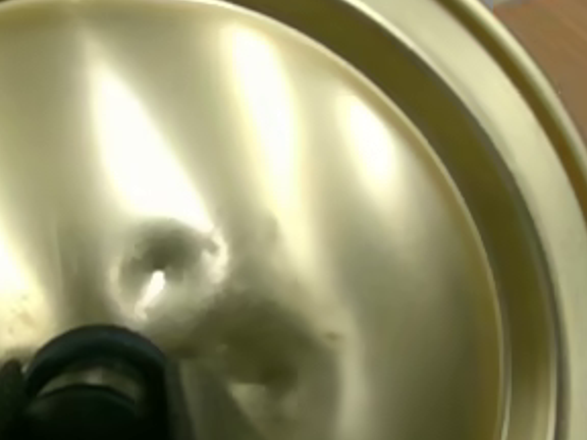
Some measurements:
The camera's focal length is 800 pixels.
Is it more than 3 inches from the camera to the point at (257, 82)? yep
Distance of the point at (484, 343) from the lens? approx. 6.6 inches
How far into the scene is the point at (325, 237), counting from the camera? approx. 6.5 inches
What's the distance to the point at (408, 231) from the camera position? approx. 6.6 inches
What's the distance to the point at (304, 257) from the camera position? approx. 6.5 inches
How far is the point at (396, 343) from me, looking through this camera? approx. 6.6 inches
